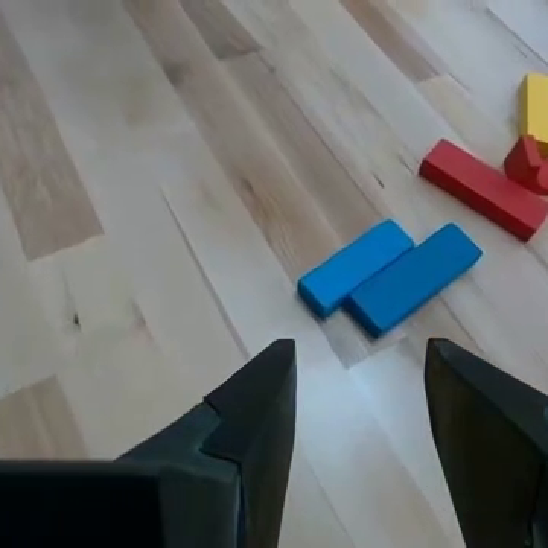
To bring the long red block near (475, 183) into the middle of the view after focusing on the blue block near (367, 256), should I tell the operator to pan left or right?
right
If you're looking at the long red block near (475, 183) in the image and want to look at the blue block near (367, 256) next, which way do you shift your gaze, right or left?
left
